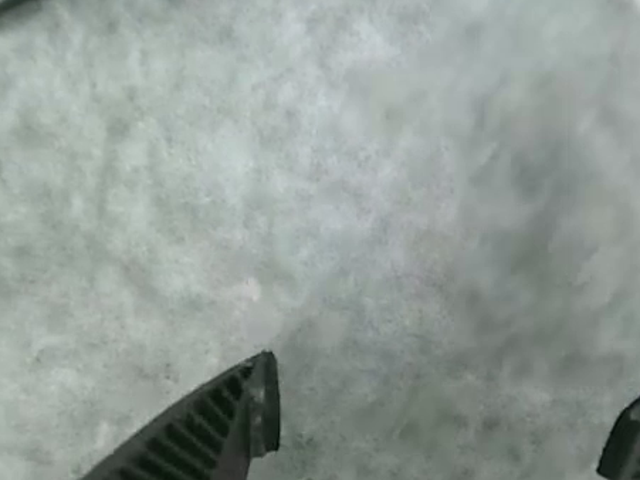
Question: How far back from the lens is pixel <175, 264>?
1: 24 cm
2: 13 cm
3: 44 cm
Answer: 2

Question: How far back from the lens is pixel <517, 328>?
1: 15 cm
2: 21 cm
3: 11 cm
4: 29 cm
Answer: 1

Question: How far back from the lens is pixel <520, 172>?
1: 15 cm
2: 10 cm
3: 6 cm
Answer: 1

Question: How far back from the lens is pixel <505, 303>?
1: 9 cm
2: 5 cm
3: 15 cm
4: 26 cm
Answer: 3

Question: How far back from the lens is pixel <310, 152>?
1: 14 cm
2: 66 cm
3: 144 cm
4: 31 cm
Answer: 1

